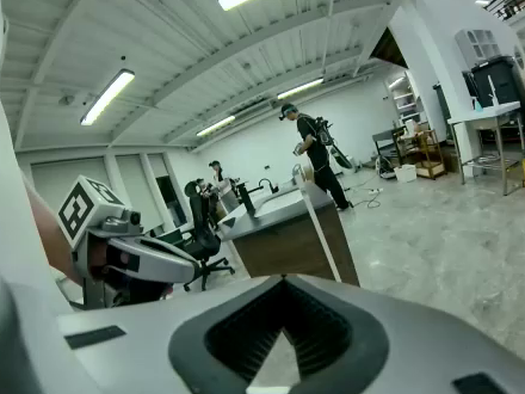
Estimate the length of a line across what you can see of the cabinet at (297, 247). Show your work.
Physical size ~ 46.1 cm
Edges: (245, 268), (343, 229)
Size in the image = sqrt((343 - 245)**2 + (268 - 229)**2) = 105 px
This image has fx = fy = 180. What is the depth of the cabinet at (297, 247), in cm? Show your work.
Depth = focal length * physical size / size in the image = 180 * 46.1 / 105 = 79.0 cm
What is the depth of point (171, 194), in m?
4.218
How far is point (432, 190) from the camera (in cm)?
191.8
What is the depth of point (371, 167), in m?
4.293
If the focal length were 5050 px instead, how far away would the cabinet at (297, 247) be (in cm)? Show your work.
Depth = focal length * physical size / size in the image = 5050 * 46.1 / 105 = 2217.2 cm
